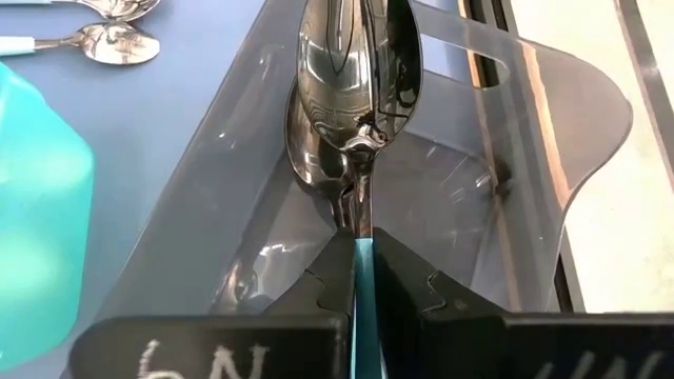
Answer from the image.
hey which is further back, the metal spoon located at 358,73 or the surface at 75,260 the surface at 75,260
